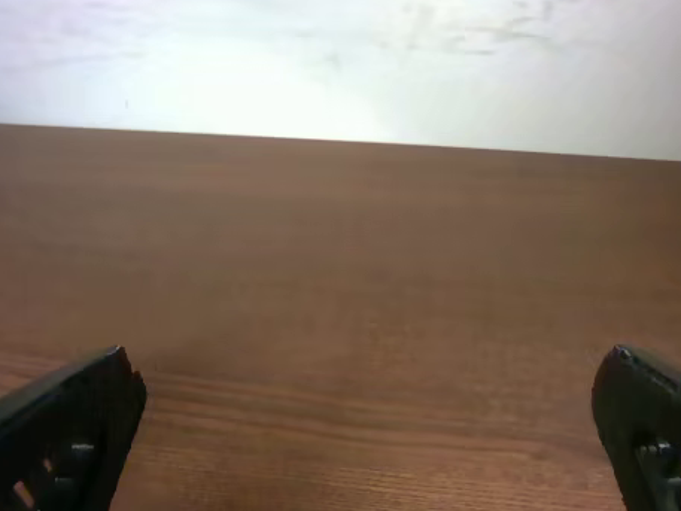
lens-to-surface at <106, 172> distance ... 54.6 cm
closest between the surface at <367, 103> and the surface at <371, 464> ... the surface at <371, 464>
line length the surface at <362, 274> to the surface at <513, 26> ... 33.3 cm
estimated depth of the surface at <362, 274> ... 39.7 cm
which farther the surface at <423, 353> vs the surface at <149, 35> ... the surface at <149, 35>
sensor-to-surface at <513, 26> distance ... 51.1 cm
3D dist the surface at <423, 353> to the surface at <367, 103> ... 35.7 cm
